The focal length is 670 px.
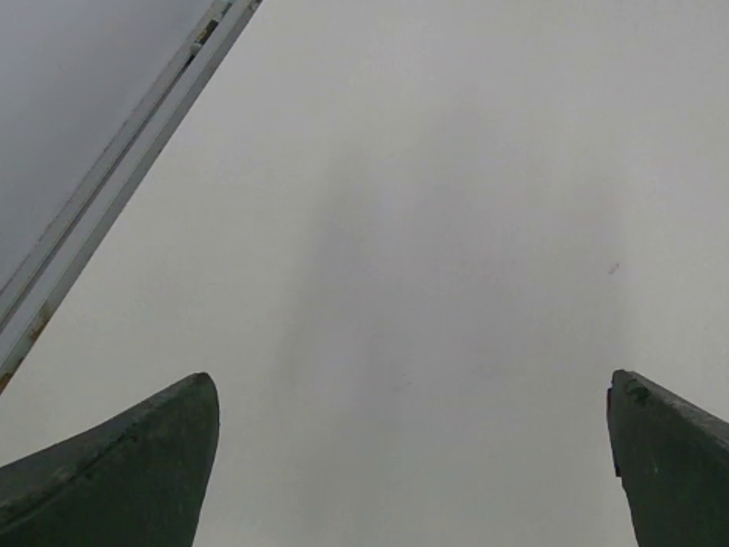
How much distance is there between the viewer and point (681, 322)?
29.0 cm

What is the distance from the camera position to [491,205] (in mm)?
339

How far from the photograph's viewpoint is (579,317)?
0.967 ft

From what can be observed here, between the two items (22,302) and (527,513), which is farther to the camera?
(22,302)

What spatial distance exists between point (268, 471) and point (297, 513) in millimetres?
21

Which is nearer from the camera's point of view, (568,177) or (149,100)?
(568,177)

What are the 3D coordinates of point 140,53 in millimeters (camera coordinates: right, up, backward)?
(-143, 141, -450)

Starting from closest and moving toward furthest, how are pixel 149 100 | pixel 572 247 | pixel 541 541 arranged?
pixel 541 541
pixel 572 247
pixel 149 100

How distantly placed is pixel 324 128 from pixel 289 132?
1.9cm

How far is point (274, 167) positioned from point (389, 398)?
0.496ft

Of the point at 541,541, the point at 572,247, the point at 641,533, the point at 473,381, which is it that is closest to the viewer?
the point at 641,533

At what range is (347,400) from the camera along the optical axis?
27.8 centimetres

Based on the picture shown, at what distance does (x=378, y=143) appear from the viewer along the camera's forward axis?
372 mm

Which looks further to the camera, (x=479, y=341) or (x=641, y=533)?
(x=479, y=341)

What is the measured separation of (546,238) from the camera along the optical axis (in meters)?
0.324

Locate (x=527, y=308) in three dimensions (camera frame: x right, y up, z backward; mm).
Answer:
(75, -16, -300)

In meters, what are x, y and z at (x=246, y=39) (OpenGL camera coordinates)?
(-0.073, 0.147, -0.436)

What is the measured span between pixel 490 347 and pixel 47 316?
21.4 cm

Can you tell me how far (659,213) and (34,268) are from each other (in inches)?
12.94

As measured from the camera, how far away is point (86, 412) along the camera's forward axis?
0.281 m

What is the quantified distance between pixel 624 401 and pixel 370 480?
143mm

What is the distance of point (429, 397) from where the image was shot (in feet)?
0.905

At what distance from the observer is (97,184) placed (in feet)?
1.317
